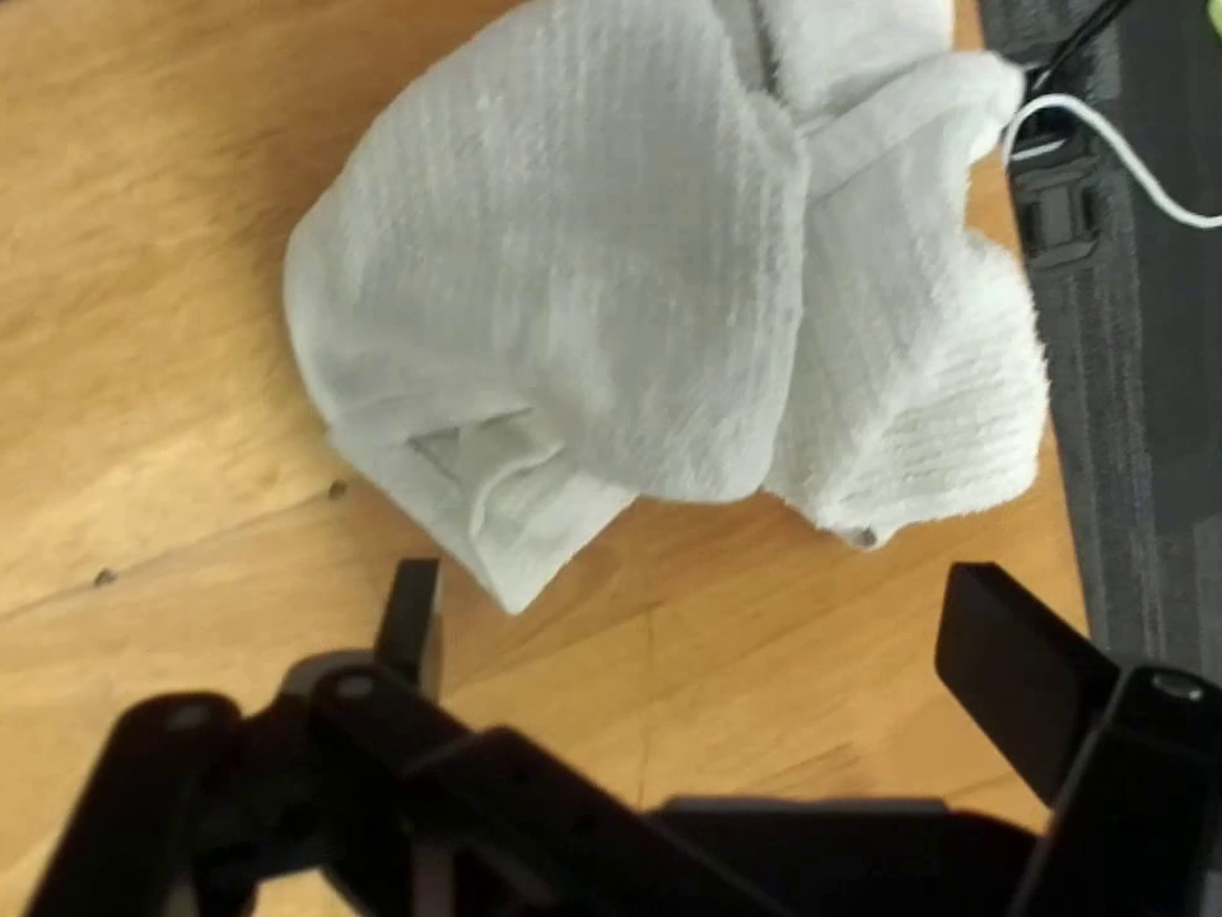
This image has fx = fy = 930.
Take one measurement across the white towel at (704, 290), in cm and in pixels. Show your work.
True span ≈ 18.3 cm
Endpoints: (290, 325), (1013, 264)
Span in the image = √((1013 - 290)² + (325 - 264)²) = 726 px
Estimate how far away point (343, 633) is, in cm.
27.8
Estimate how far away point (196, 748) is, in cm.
10.1
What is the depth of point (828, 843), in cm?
9.0
